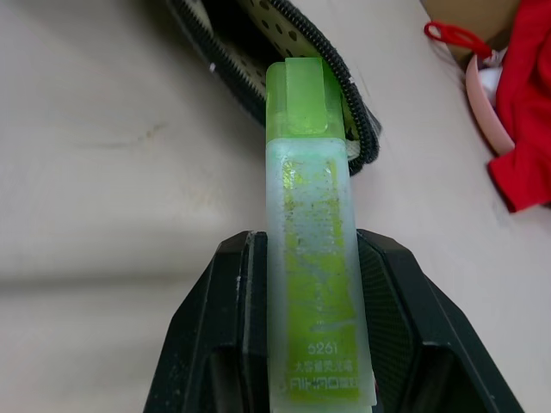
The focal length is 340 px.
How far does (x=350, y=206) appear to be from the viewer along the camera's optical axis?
0.308 ft

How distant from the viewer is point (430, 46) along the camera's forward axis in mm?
418

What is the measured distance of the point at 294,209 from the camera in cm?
9.1

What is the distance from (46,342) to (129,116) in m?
0.097

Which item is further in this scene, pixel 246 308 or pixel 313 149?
pixel 313 149

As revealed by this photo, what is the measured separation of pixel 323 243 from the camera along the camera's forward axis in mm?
87

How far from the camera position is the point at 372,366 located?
77 mm

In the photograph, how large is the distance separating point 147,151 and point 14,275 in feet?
0.232

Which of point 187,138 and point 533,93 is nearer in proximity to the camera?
point 187,138

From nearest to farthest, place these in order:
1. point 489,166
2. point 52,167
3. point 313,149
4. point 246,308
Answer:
point 246,308 < point 313,149 < point 52,167 < point 489,166

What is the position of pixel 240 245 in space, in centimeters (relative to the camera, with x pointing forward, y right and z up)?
(8.4, -0.8, -1.0)

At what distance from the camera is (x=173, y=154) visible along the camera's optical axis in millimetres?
161

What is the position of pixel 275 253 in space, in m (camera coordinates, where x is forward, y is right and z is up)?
(0.087, 0.001, -0.012)

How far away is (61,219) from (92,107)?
0.053 meters

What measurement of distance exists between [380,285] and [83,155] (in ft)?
0.411

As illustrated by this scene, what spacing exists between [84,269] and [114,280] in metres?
0.011

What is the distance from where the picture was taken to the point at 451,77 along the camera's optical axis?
41.7 cm

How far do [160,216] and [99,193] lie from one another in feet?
0.084

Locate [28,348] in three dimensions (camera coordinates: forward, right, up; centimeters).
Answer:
(10.6, -7.6, -4.5)

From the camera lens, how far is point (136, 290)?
0.424ft

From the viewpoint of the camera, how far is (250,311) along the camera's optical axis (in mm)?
65

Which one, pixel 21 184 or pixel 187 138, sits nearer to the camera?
pixel 21 184

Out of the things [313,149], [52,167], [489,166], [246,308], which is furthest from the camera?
[489,166]
